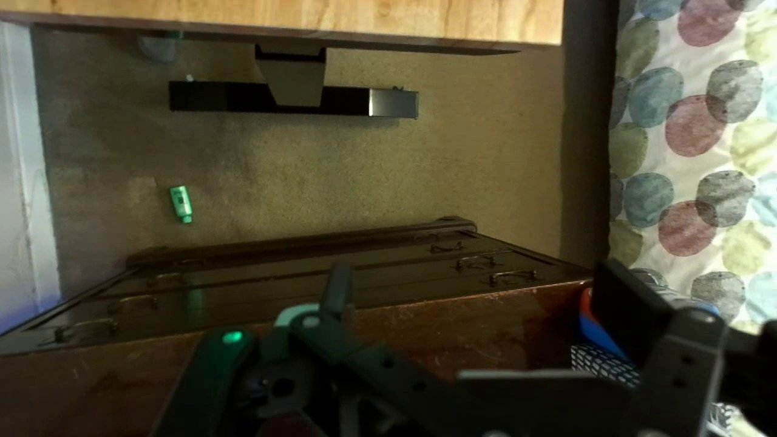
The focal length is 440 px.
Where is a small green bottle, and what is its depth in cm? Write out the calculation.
Location: (182, 205)
Edges: (177, 186), (186, 222)
Size in pixels = √((186 - 177)² + (222 - 186)²) = 37 px
True size ≈ 9.9 cm
Depth = focal length · true size / size in pixels = 440 · 9.9 / 37 = 117.7 cm
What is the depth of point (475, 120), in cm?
129.0
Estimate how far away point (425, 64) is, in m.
1.253
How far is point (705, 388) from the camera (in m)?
0.083
